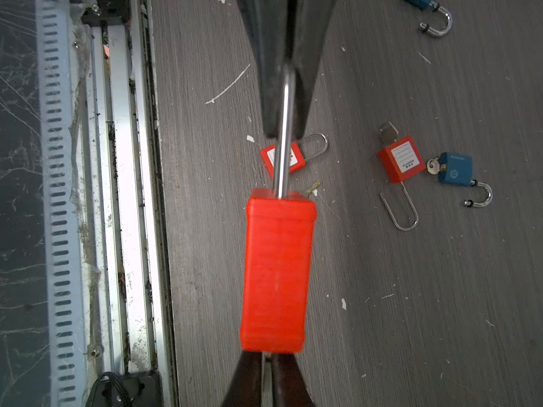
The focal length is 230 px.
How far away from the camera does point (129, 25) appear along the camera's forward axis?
0.306 m

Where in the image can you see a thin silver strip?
[266,367]

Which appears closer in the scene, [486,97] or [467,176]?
[467,176]

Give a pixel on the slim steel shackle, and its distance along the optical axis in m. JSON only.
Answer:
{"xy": [282, 169], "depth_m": 0.072}

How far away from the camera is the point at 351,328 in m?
0.283

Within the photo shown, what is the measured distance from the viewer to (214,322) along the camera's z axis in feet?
0.901

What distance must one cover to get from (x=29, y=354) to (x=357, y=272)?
0.393 metres

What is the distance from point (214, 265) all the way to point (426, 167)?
300 millimetres

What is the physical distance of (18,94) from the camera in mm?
282

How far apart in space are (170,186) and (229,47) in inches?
7.64

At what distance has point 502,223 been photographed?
31.1 cm

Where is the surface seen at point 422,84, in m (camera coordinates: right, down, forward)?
(0.212, -0.157, 0.324)

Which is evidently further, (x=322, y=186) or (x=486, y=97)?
(x=486, y=97)

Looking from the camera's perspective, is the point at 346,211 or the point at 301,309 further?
the point at 346,211

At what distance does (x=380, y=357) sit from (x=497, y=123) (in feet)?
1.111

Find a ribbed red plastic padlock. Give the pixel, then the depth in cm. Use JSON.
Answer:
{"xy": [276, 274], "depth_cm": 6.7}

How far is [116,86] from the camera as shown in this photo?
295 millimetres

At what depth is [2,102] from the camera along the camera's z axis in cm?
27.9

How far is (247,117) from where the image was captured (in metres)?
0.304

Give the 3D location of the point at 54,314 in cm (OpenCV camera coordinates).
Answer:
(-25.1, 12.0, 25.9)
